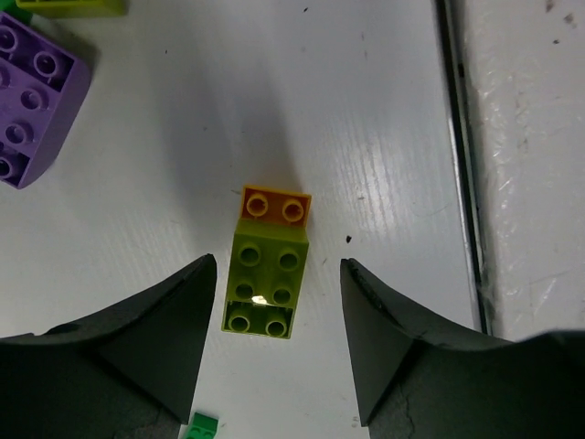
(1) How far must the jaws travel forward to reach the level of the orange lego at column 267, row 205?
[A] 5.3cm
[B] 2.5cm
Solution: B
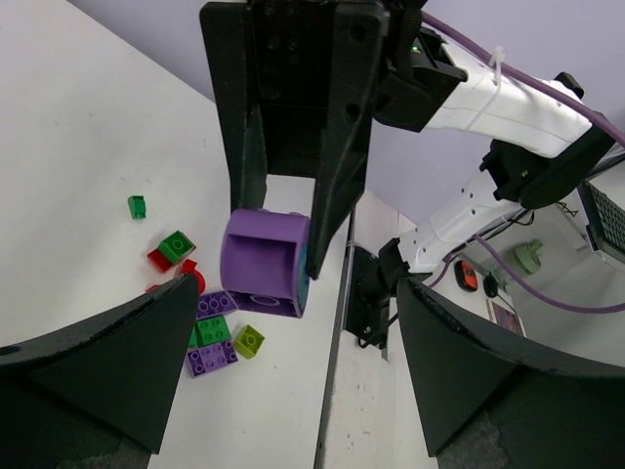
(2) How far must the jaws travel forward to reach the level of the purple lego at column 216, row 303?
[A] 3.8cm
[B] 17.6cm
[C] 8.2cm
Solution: B
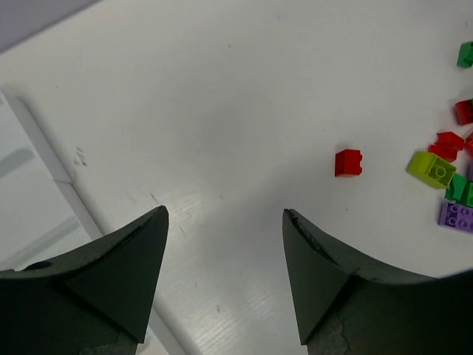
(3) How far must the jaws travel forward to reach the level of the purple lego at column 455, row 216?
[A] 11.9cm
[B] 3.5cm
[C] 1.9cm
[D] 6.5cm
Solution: A
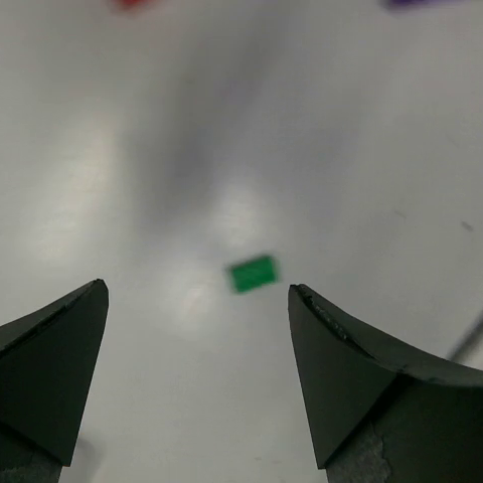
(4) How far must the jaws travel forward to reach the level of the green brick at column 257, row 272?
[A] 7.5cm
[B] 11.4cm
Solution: A
